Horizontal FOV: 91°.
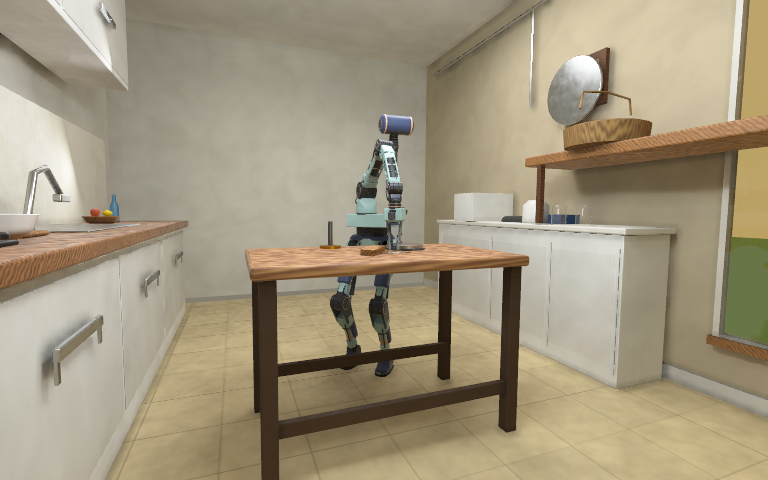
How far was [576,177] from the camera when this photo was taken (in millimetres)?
2975

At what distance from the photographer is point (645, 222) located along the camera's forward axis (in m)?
2.483

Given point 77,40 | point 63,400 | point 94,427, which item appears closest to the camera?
point 63,400

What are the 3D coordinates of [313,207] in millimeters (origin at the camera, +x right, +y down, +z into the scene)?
(-905, -417, 4890)

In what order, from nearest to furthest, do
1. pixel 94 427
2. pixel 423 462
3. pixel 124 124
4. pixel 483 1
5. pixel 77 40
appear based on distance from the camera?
pixel 94 427, pixel 423 462, pixel 77 40, pixel 483 1, pixel 124 124

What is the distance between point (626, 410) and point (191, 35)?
5.186m

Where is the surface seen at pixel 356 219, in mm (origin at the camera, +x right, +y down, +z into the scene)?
(-170, -126, 2349)

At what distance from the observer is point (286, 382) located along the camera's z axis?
2276mm

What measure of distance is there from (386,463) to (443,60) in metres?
4.605

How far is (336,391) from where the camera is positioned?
2167 mm

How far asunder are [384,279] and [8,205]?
203.0 cm

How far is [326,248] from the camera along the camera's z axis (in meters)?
1.940

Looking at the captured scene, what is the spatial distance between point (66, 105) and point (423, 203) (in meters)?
3.967

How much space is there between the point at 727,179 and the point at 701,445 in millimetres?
1356

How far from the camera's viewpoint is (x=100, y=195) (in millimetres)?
3355

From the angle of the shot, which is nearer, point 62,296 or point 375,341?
point 62,296

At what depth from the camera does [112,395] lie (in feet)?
5.030

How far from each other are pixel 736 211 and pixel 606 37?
148.6cm

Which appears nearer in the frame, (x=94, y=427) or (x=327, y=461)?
(x=94, y=427)

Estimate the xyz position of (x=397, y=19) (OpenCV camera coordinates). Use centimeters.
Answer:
(13.9, -227.5, 392.9)

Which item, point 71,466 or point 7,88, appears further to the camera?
point 7,88

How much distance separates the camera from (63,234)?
5.095 feet

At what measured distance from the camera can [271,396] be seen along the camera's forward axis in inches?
53.59
